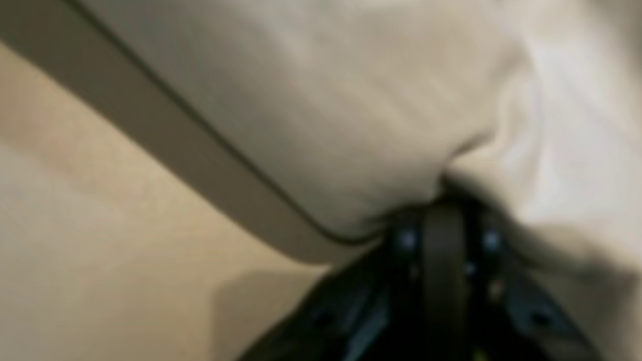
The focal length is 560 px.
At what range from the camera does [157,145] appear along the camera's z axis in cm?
10.1

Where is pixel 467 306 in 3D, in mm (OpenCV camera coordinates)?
(26, 22, 96)

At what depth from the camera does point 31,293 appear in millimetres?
91

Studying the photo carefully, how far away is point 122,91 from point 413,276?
5.6cm

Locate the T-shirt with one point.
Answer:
(390, 40)

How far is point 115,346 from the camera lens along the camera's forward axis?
9.3 cm

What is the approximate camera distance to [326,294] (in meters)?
0.091

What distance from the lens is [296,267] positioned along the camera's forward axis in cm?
10.5

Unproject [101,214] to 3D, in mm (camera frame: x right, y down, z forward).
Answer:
(-33, 6, 96)

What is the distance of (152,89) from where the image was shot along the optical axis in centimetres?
10.1

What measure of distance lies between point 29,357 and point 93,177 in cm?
2.8

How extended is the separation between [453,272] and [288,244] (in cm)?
3.1

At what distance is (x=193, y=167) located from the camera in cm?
10.2

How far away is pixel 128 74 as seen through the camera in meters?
0.100
